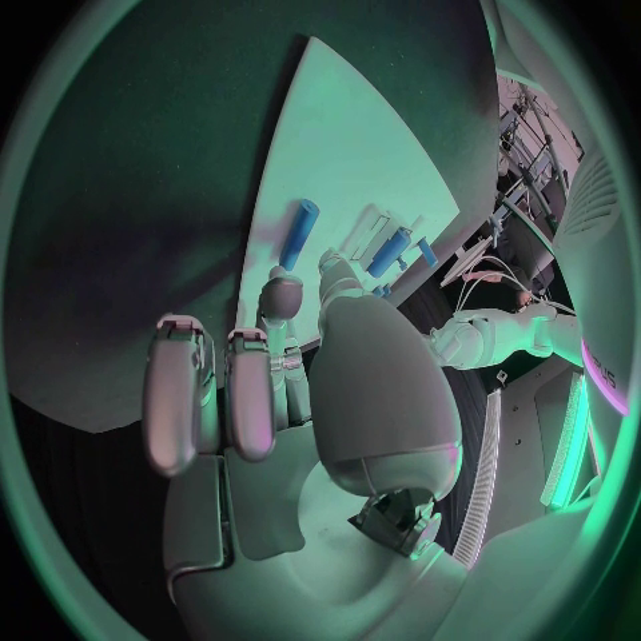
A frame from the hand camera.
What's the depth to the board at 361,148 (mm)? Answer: 104 millimeters
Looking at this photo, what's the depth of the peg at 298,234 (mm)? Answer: 124 millimeters
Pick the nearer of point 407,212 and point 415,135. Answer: point 415,135
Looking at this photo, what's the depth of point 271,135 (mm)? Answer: 77 millimeters
